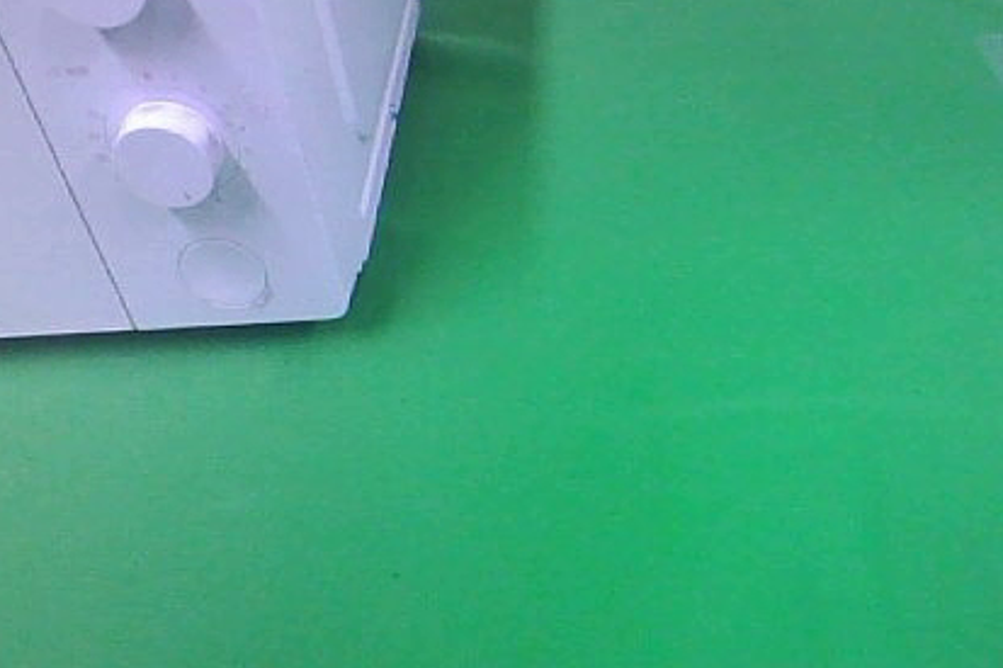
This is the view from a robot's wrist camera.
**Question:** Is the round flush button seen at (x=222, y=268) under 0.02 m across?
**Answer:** No

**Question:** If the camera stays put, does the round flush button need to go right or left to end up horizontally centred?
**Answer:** Right

